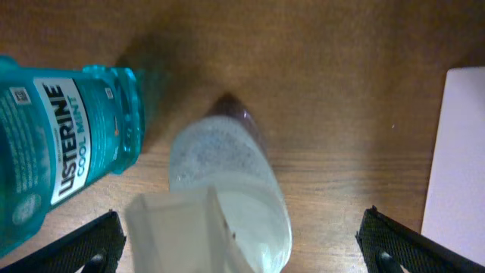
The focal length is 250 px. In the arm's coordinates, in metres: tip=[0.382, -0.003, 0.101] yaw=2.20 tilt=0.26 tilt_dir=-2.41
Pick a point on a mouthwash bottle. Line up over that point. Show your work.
Mouthwash bottle: at (73, 113)
Where the gripper would land: (246, 152)
Offset right in the picture ≈ -0.081 m
Offset up in the picture ≈ 0.039 m
Picture right, in the arm's axes = (cos(yaw), sin(yaw)) = (cos(2.20), sin(2.20)) = (-0.589, 0.808)
Picture up, in the arm's axes = (-sin(yaw), cos(yaw)) = (-0.808, -0.589)
Move = offset right × picture right + offset up × picture up = -0.081 × (-0.589, 0.808) + 0.039 × (-0.808, -0.589) = (0.016, -0.088) m
Target = tip + move = (0.382, -0.003) + (0.016, -0.088) = (0.398, -0.091) m
Length of the move = √(0.016² + (-0.088)²) = 0.089 m
Lined up already (within 0.02 m)? 0.089 ≥ 0.02, so no
